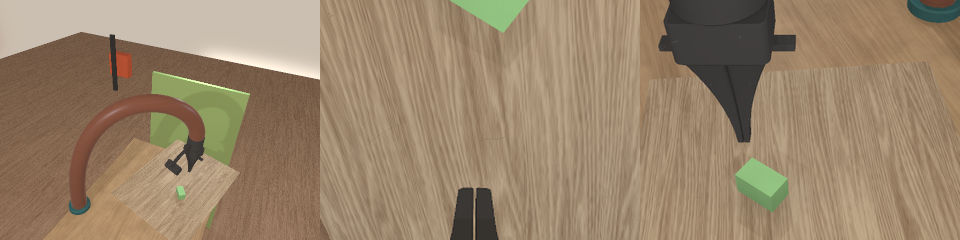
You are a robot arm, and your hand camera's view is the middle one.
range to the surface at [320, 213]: 0.360 m.
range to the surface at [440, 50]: 0.267 m.
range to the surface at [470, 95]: 0.289 m.
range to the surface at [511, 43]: 0.265 m.
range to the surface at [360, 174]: 0.333 m.
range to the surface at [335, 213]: 0.360 m.
